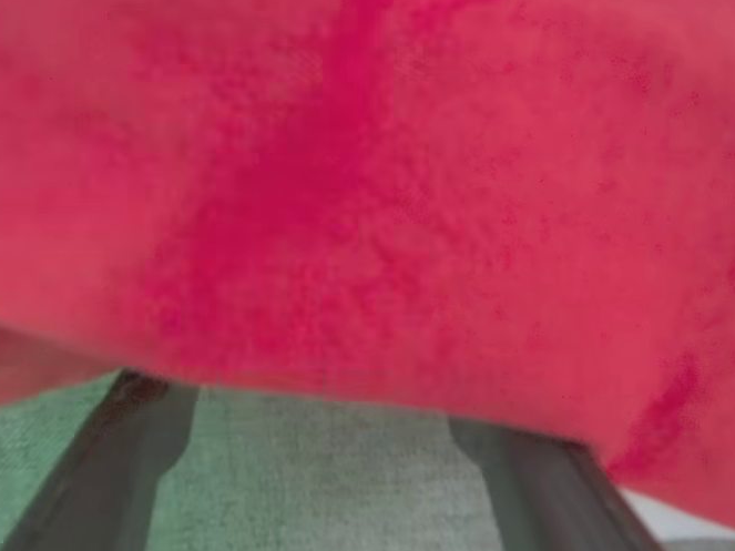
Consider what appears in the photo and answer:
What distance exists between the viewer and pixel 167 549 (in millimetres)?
115

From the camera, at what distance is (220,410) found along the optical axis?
0.115 m

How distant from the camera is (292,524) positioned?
121mm

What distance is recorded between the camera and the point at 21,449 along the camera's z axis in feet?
0.335

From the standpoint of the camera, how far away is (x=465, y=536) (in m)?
0.129

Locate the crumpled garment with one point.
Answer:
(389, 144)

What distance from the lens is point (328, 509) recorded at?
0.400 ft

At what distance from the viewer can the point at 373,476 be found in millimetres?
123

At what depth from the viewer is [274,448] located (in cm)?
11.8
